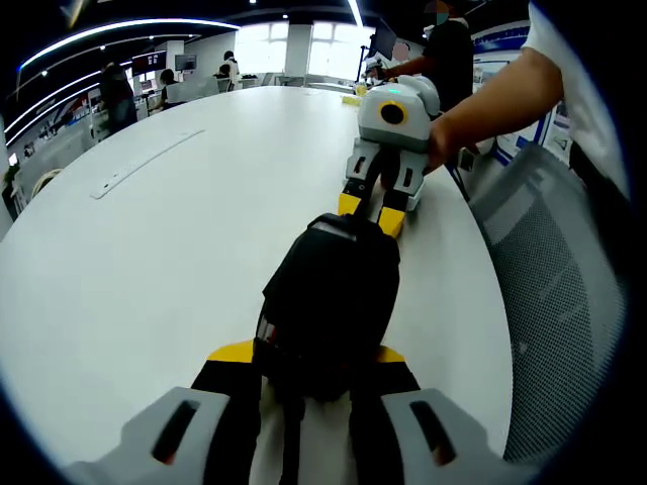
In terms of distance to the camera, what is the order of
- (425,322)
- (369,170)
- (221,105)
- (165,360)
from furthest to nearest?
(221,105), (369,170), (425,322), (165,360)

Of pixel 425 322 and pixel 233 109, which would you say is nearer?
pixel 425 322

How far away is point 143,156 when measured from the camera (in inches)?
11.97

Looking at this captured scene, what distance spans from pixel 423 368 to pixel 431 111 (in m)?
0.233

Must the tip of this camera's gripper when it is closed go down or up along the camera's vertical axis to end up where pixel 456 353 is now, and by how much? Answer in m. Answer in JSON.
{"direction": "down", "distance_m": 0.026}

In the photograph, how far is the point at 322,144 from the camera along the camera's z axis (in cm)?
37.4

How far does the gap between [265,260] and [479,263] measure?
24.2 cm

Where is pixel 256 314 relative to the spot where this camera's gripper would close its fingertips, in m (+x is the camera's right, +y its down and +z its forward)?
(-0.044, -0.012, 0.021)

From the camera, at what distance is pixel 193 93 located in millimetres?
1104

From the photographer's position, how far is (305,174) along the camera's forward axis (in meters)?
0.278

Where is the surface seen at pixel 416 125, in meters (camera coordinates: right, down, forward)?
(0.096, -0.116, 0.163)

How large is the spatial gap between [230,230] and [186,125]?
1.639 ft

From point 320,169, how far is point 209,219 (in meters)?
0.173

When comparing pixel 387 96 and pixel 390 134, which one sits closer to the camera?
pixel 387 96

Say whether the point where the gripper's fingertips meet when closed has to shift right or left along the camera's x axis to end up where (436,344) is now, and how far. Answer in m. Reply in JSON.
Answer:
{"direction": "right", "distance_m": 0.089}

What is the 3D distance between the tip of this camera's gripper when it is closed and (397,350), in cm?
5.8

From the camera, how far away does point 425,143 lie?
0.590ft

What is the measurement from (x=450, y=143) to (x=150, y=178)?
444mm

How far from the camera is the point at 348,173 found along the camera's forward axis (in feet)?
0.671

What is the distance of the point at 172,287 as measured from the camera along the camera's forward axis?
138 millimetres

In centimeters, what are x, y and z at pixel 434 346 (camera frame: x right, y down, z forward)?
(9.1, 7.5, 13.1)

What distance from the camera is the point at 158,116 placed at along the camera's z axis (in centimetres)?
59.7

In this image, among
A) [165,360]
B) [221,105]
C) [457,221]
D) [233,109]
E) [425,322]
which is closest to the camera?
[165,360]

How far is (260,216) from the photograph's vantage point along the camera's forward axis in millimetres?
206

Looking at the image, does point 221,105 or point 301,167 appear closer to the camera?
point 301,167

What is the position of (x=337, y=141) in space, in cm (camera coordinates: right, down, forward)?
(4.5, -21.6, 39.9)

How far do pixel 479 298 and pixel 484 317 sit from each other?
0.023m
